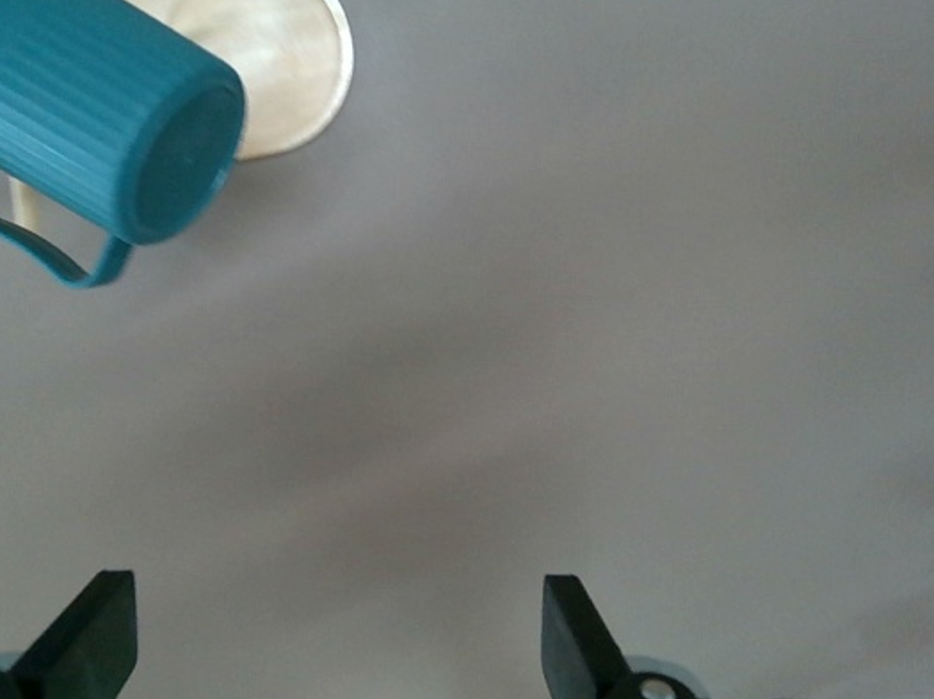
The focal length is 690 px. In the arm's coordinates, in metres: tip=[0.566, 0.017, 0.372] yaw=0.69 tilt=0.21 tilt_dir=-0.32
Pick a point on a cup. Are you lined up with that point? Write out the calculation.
Cup: at (63, 93)
Where the gripper would land: (317, 279)
Error right in the picture: about -0.084 m
Error up in the picture: about 0.120 m
Picture right, in the arm's axes = (cos(yaw), sin(yaw)) = (cos(0.69), sin(0.69)) = (0.771, 0.637)
Picture up, in the arm's axes = (-sin(yaw), cos(yaw)) = (-0.637, 0.771)
Move = error right * picture right + error up * picture up = -0.084 * (0.771, 0.637) + 0.120 * (-0.637, 0.771) = (-0.141, 0.039) m
New position = tip + move = (0.566, 0.017) + (-0.141, 0.039) = (0.425, 0.056) m
Distance to move = sqrt((-0.141)^2 + 0.039^2) = 0.146 m
Lined up (within 0.02 m)? 0.146 >= 0.02, so no
